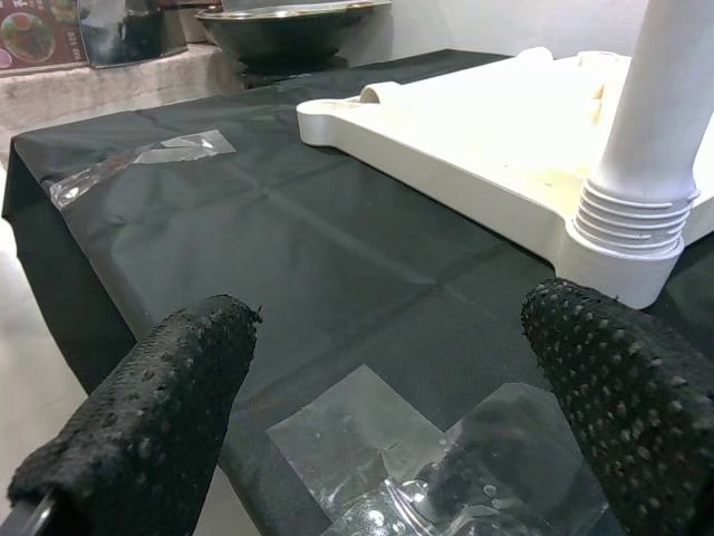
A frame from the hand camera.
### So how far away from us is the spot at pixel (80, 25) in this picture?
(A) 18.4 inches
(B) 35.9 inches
(B)

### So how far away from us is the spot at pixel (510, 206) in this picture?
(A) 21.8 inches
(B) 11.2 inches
(B)

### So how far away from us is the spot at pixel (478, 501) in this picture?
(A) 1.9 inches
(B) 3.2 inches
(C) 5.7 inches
(C)

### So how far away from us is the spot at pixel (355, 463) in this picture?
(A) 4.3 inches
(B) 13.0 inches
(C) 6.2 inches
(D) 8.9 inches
(C)

